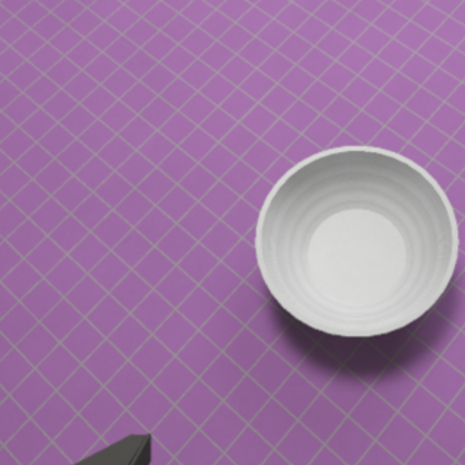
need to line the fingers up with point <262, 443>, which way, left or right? left
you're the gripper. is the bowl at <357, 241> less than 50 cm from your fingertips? yes
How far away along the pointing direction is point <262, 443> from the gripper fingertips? 0.223 m
